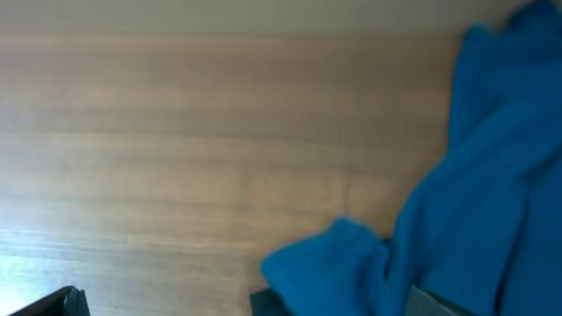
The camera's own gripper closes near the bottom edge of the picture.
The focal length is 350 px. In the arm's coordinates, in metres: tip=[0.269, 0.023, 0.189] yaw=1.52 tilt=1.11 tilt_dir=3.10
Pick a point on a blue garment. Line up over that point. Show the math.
Blue garment: pixel (490, 247)
Spot straight below the gripper: below the image
Offset right in the image ~ 0.217 m
Offset up in the image ~ 0.116 m
Image right, in the arm's axes = (cos(yaw), sin(yaw)) = (cos(1.52), sin(1.52)) = (0.051, 0.999)
Image up, in the arm's axes = (-sin(yaw), cos(yaw)) = (-0.999, 0.051)
Move = offset right * image right + offset up * image up = 0.217 * (0.051, 0.999) + 0.116 * (-0.999, 0.051) = (-0.105, 0.223) m
Goal = tip + move = (0.269, 0.023) + (-0.105, 0.223) = (0.164, 0.246) m
Distance to move = sqrt((-0.105)**2 + 0.223**2) = 0.246 m
Lined up to begin with (within 0.02 m)? 0.246 >= 0.02, so no
